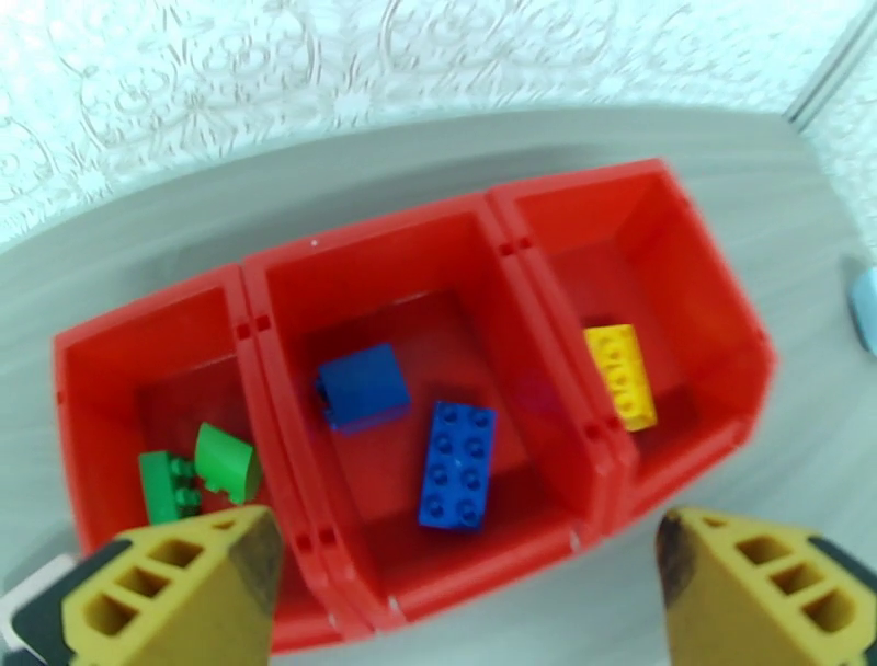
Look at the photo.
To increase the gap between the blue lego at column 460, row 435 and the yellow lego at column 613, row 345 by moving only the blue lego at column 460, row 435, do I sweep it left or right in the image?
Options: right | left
left
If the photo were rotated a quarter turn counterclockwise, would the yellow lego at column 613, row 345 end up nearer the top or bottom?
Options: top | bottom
top
